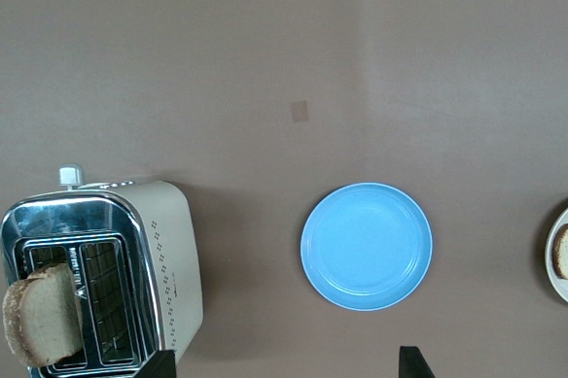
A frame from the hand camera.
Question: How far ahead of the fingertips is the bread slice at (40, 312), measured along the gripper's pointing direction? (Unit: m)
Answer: Looks like 0.211 m.

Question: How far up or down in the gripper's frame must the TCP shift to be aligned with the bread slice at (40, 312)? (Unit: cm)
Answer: Go 5.7 cm down.

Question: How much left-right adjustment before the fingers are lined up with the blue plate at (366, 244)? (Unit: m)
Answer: That's 0.089 m right.

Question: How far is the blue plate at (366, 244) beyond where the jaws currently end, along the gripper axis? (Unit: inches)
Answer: Looks like 16.4 in.

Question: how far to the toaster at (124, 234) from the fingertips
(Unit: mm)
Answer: 300 mm from the fingertips.

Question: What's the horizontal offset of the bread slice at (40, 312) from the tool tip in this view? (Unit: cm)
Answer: About 26.9 cm left, I think.

